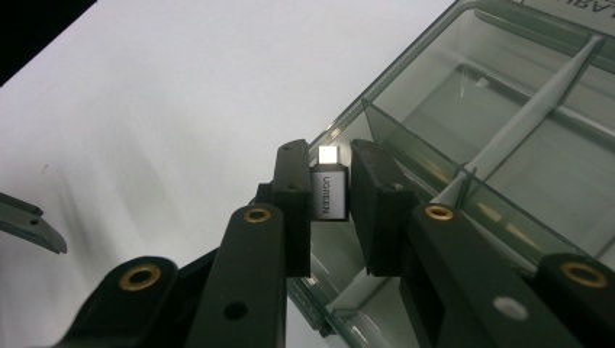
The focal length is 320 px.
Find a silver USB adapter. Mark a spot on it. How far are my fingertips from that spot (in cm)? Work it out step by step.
Where the fingertips would meet: at (331, 198), depth ≈ 11.2 cm
Silver USB adapter: at (329, 171), depth ≈ 9.5 cm
Forward = object depth - fingertip depth = 9.5 - 11.2 = -1.7 cm
Right of the fingertips ≈ -0.2 cm
Down from the fingertips ≈ -0.9 cm
Total distance = √(forward² + right² + down²) = √((-1.7)² + (-0.2)² + (-0.9)²) = 1.9 cm
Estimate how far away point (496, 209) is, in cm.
10.5
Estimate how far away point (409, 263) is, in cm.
7.5
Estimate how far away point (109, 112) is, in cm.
25.0
